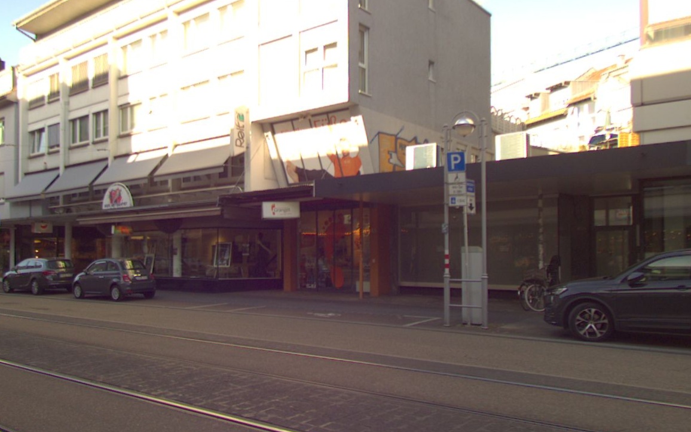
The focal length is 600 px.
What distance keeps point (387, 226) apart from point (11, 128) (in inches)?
961

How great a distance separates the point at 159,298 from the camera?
21.8 metres

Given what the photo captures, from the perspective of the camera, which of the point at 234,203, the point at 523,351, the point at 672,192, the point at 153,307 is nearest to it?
the point at 523,351

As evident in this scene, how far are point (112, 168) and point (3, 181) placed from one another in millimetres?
11544

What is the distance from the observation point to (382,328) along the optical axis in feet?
43.4

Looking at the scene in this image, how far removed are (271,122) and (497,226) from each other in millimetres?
8741

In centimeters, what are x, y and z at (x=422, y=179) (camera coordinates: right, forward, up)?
(195, 1601, 90)

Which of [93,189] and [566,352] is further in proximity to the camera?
[93,189]

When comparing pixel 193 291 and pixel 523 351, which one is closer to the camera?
pixel 523 351

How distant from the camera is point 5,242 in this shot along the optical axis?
32372mm

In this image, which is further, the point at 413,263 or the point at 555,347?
the point at 413,263

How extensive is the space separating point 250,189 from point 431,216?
259 inches

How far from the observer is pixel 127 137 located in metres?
27.0

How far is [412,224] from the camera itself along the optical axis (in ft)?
69.1

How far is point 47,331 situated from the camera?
10730 mm

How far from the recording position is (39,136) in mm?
32503

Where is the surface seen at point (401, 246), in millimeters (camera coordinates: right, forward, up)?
(1931, 21292, -1056)

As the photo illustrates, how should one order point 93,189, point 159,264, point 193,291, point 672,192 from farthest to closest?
point 159,264 → point 93,189 → point 193,291 → point 672,192

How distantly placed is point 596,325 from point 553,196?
7.79 meters

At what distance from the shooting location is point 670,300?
10.6 meters

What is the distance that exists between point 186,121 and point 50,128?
11202 millimetres

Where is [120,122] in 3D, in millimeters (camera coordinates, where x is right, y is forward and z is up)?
(-10773, 27612, 4371)

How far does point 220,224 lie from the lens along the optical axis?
22794 mm
